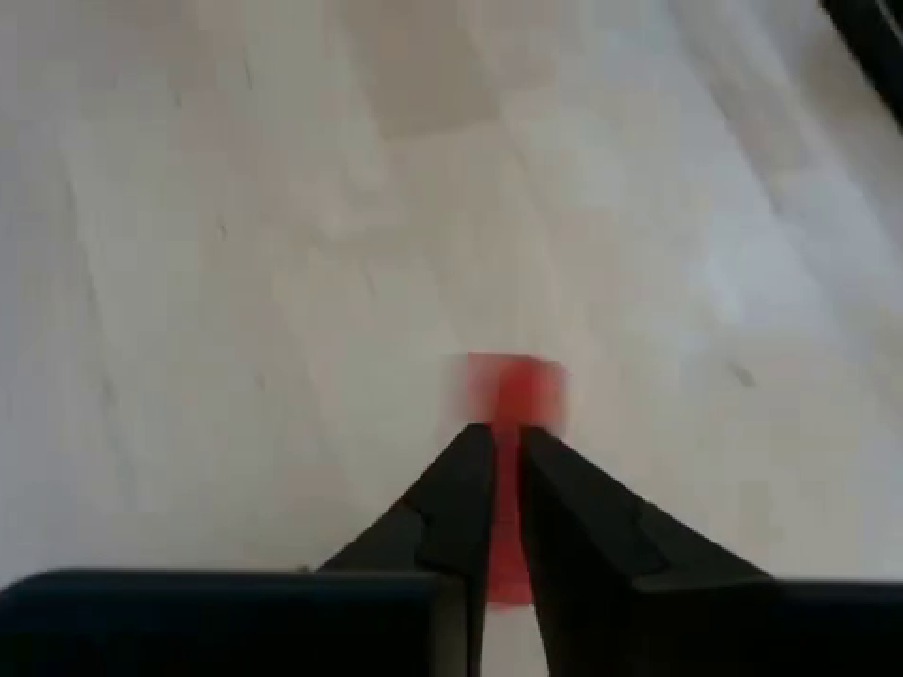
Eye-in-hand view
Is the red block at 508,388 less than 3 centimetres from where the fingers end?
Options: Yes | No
No

